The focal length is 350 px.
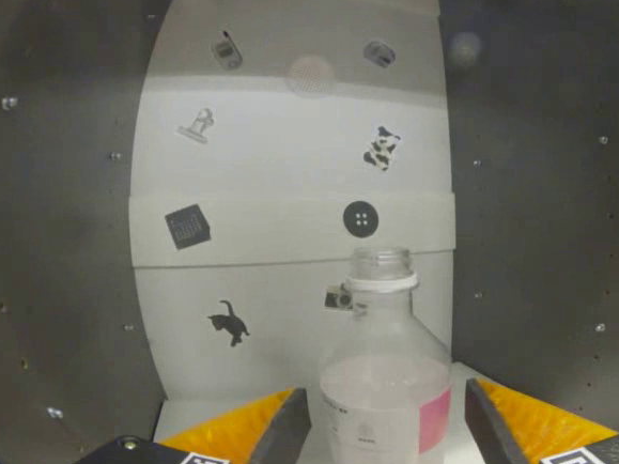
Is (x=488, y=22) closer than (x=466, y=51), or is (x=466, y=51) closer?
(x=488, y=22)

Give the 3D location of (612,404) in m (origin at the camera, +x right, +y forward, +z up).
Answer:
(0.270, 0.187, -0.199)

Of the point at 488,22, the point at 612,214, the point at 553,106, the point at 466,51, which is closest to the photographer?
the point at 612,214

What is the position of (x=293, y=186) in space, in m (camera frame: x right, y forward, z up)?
(-0.021, 0.412, 0.062)

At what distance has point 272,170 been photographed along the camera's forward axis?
0.406 metres

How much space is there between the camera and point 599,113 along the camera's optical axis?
0.663 ft

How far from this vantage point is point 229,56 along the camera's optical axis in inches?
15.14

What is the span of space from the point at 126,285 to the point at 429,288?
1.294ft

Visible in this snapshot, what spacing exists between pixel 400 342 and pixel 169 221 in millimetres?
319

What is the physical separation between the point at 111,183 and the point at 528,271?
45.5cm

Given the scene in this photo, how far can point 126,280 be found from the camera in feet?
1.109

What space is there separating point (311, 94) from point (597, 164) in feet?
1.135

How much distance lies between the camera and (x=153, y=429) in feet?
0.951

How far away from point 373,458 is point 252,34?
511 mm

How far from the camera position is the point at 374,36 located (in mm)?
421

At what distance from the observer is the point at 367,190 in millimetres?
431

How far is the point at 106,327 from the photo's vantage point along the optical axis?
0.260 metres

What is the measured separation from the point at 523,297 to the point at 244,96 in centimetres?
43.5

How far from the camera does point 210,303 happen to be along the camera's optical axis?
398 mm

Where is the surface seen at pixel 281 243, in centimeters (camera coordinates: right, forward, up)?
(-3.4, 41.1, -1.5)

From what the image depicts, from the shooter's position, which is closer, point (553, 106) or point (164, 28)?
point (553, 106)

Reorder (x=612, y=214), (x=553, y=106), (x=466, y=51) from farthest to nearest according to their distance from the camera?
(x=466, y=51), (x=553, y=106), (x=612, y=214)
